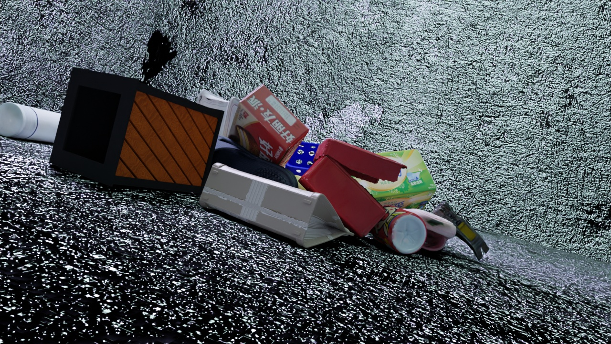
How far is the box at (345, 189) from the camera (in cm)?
67.1
